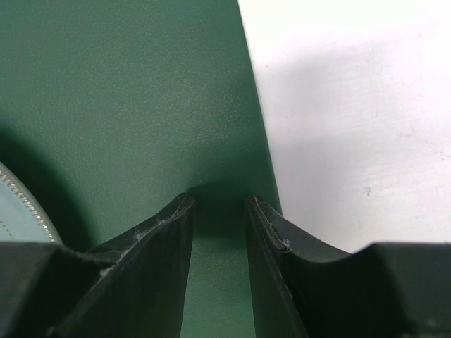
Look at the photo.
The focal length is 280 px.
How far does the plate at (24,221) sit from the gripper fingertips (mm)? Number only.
110
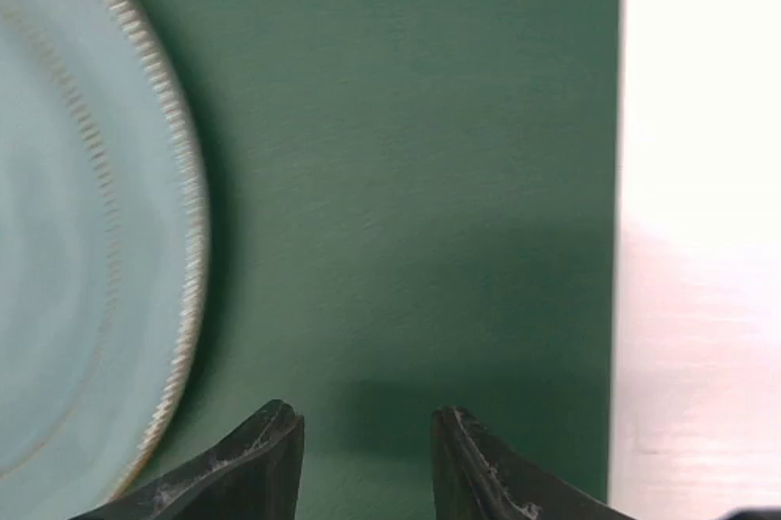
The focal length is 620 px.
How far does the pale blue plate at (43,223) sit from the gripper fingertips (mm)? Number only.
116
